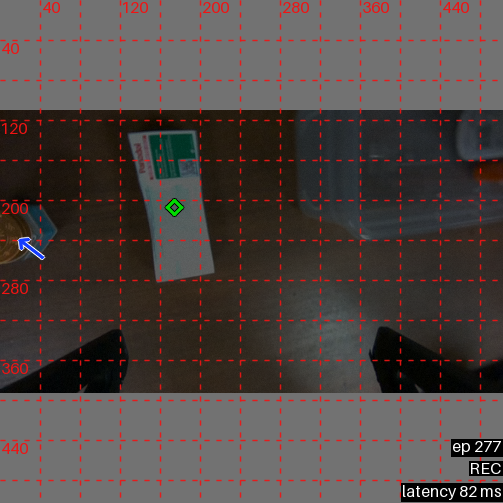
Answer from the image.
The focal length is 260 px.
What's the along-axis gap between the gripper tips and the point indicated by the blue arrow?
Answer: To be level with the point indicated by the blue arrow, the gripper must still advance 81 mm.
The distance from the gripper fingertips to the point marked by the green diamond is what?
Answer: From the fingertips, the distance to the point marked by the green diamond comes to 146 mm.
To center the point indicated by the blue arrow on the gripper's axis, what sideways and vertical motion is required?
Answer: You point straight at the point indicated by the blue arrow after moving 151 mm to the left and 6 mm up.
